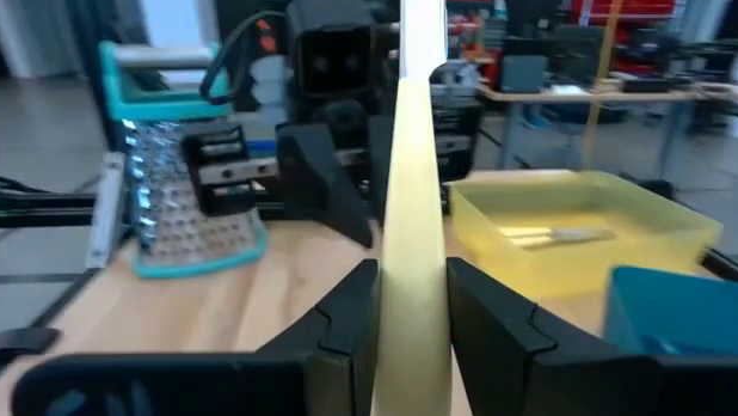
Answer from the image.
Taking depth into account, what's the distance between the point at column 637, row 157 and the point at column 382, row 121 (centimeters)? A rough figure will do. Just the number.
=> 372
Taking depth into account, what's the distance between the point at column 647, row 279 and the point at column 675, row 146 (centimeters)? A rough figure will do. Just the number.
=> 303
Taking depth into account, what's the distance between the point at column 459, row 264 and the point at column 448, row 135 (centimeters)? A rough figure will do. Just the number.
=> 15
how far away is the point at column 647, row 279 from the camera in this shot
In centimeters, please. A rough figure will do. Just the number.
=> 34
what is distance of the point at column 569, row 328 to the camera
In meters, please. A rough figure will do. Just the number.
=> 0.07
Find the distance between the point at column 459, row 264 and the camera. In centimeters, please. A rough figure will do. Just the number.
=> 10
